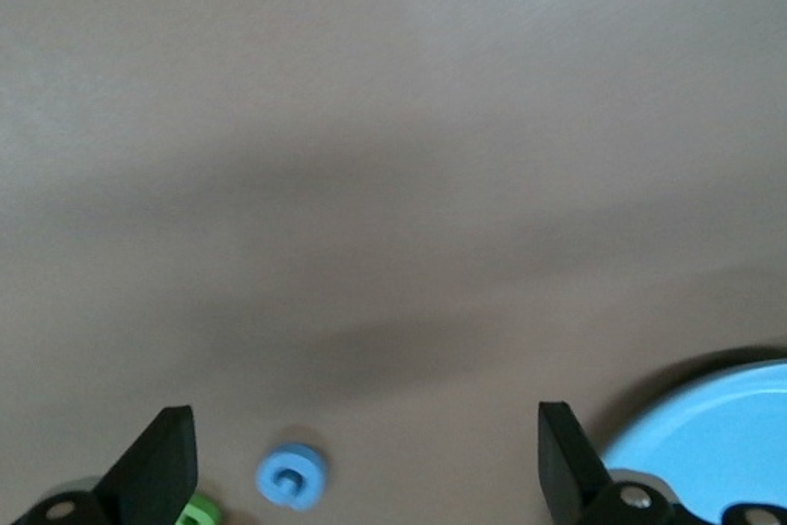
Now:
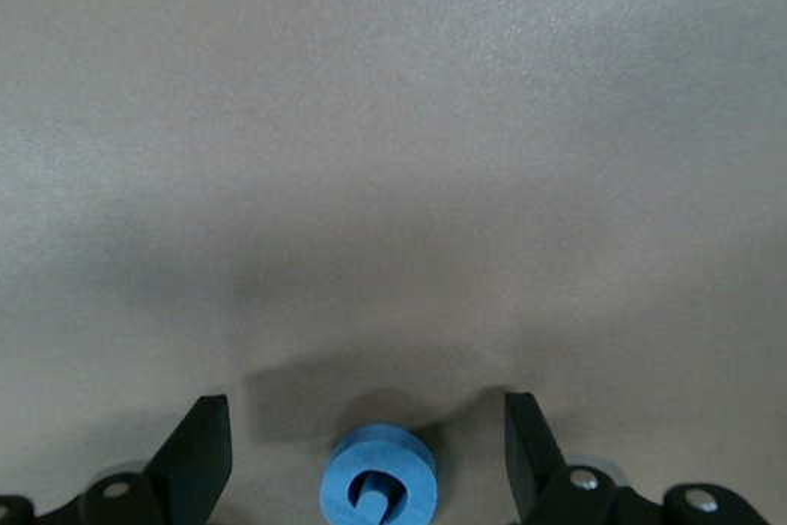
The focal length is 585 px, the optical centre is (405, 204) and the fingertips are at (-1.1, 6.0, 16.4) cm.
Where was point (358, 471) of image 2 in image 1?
[282, 469]
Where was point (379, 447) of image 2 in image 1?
[295, 458]
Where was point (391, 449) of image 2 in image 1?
[301, 460]
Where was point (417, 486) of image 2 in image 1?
[313, 480]
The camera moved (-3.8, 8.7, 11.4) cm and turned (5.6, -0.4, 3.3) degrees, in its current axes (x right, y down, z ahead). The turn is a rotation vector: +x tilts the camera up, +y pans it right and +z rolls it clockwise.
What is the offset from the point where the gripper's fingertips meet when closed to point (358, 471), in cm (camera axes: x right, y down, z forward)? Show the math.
Match in image 1: (282, 469)
Lens distortion: small
Corrected for the turn = (282, 469) rotated by (-5.6, 0.4, -3.3) degrees = (298, 548)
Shift in y = 548 - 471 = 77 px
Pixels from centre = 548 - 204 = 344 px
Depth = (focal length * move down - pixels from centre * move ahead) / shift = (585 * 8.7 - 344 * 11.4) / 77 = (5089.5 - 3921.6) / 77 = 1167.9 / 77 = 15.2 cm
Right of the camera = (x - centre x) * depth / focal length = (358 - 405) * 15.2 / 585 = -1.2 cm
Down from the camera = (y - centre y) * depth / focal length = (471 - 204) * 15.2 / 585 = 6.9 cm
From the fingertips = (right, down, depth) - fingertips = (-1.2, 6.9, 15.2) - (-1.1, 6.0, 16.4) = (-0.1, 0.9, -1.2) cm
Between the fingers? yes
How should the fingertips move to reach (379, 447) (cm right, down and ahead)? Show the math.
Match in image 1: (295, 458)
Lens distortion: small
Corrected for the turn = (295, 458) rotated by (-5.6, 0.4, -3.3) degrees = (311, 535)
Shift in y = 535 - 447 = 88 px
Pixels from centre = 535 - 204 = 331 px
Depth = (focal length * move down - pixels from centre * move ahead) / shift = (585 * 8.7 - 331 * 11.4) / 88 = (5089.5 - 3773.4) / 88 = 1316.1 / 88 = 15.0 cm
Right of the camera = (x - centre x) * depth / focal length = (379 - 405) * 15.0 / 585 = -0.7 cm
Down from the camera = (y - centre y) * depth / focal length = (447 - 204) * 15.0 / 585 = 6.2 cm
From the fingertips = (right, down, depth) - fingertips = (-0.7, 6.2, 15.0) - (-1.1, 6.0, 16.4) = (0.4, 0.2, -1.4) cm
Between the fingers? yes
